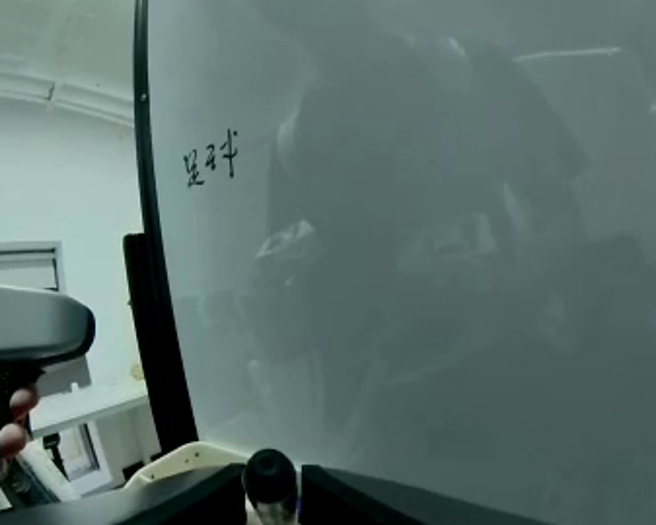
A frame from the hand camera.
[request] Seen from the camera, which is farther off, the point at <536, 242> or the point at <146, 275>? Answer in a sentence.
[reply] Of the point at <536, 242> and the point at <146, 275>, the one farther from the camera is the point at <146, 275>.
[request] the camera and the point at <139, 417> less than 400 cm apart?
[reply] yes
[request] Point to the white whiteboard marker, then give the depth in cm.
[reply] <271, 485>, 7.2 cm
